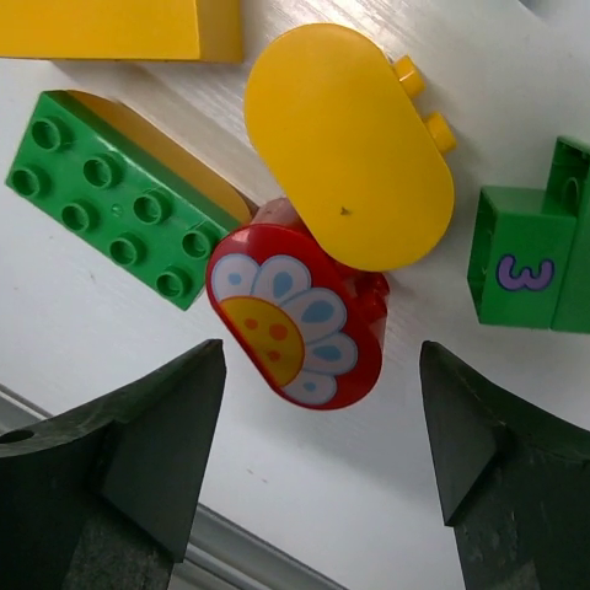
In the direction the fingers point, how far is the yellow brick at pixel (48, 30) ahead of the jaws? 3.9 centimeters
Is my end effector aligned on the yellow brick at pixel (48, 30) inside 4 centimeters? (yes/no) no
